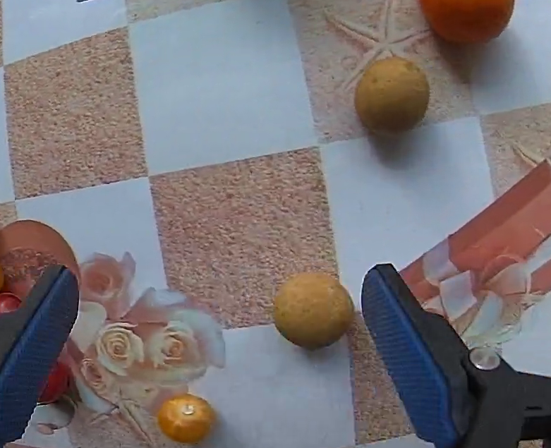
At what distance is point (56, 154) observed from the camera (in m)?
0.164

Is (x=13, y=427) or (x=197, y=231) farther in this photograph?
(x=197, y=231)

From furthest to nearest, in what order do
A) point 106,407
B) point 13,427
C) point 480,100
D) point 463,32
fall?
point 106,407 → point 480,100 → point 463,32 → point 13,427

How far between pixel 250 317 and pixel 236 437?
0.187ft

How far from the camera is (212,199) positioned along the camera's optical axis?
162mm

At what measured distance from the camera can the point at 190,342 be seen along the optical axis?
168 millimetres

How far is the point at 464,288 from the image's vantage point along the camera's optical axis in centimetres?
16.0

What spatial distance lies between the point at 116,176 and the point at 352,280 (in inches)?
3.95

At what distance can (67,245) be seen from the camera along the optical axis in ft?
0.549

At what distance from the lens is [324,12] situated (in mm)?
153

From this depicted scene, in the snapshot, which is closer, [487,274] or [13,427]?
[13,427]

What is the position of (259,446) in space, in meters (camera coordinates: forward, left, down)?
(0.171, 0.004, 0.097)

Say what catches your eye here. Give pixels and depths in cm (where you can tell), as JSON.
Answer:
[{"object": "round tan fruit", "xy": [312, 309], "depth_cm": 14.0}, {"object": "small orange tomato", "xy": [185, 418], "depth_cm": 15.4}, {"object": "red cherry tomato", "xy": [4, 305]}, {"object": "bench", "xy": [230, 99], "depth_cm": 15.8}]

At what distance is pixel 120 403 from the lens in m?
0.173

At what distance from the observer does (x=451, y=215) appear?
15.8 cm

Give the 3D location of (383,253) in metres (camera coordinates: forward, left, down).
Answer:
(0.161, -0.041, 0.012)

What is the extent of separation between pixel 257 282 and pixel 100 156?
0.080m

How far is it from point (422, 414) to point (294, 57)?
129mm
